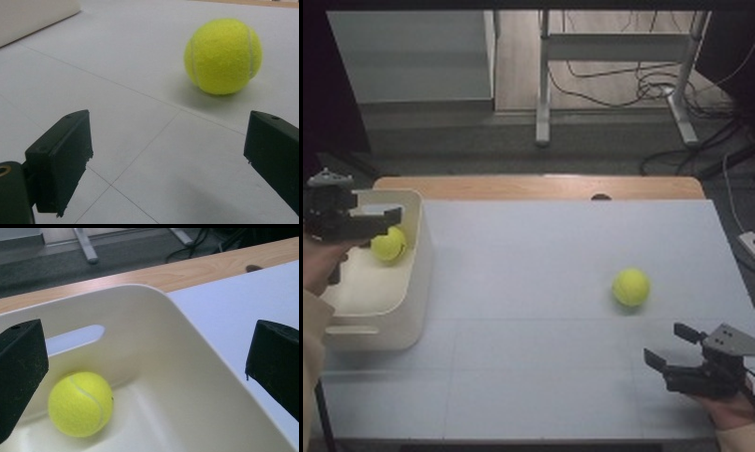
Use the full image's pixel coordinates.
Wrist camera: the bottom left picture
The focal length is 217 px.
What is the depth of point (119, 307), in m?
0.192
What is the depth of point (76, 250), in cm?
158.9
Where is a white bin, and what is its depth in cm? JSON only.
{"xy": [201, 392], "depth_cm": 17.6}
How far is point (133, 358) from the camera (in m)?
0.252
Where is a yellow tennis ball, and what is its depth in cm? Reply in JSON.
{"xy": [81, 403], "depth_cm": 21.2}
